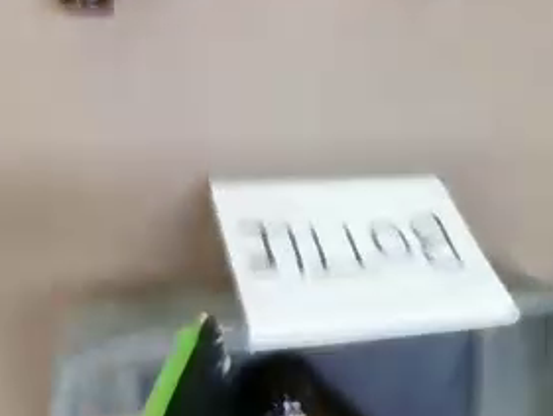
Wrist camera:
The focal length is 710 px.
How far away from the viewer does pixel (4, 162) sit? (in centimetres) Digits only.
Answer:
32.7
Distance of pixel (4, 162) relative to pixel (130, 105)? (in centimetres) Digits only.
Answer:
6.8
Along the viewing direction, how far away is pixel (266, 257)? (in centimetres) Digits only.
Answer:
32.5
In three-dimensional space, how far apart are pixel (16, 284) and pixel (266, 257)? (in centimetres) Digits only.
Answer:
12.7
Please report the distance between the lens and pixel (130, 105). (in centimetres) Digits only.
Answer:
34.2
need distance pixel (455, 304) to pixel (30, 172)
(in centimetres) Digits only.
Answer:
21.2
